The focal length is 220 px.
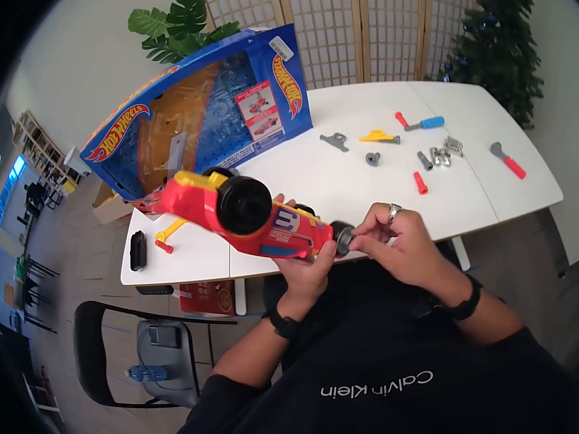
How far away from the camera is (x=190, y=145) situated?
519 millimetres

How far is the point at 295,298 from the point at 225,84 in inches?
18.29

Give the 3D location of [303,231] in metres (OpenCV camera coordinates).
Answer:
(0.015, 0.015, 0.236)

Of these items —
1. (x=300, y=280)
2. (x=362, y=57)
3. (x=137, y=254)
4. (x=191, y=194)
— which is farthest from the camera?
(x=362, y=57)

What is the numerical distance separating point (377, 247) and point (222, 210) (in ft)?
0.555

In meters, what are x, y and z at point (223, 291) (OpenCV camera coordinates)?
(-0.347, 0.381, 1.068)

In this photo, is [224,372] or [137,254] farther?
[137,254]

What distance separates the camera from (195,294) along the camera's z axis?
887 millimetres

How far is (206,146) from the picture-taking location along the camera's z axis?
55.1 centimetres

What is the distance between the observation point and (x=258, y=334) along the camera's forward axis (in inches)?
12.69

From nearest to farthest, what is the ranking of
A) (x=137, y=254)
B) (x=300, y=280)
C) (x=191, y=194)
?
(x=191, y=194) → (x=300, y=280) → (x=137, y=254)

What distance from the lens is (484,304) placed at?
193 mm

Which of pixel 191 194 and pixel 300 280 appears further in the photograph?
pixel 300 280

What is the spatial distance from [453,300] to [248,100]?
1.684ft

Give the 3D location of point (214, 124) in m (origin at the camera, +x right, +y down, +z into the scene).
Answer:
(-0.193, -0.231, 0.503)

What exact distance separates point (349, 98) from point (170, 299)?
147.0 cm

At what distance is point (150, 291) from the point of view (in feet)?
1.623

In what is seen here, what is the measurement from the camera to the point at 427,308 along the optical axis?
9.96 inches

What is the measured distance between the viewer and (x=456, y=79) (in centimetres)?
75.1

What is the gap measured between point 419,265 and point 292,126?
453 millimetres

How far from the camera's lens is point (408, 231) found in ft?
0.716

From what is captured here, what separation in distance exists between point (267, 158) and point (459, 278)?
1.586ft
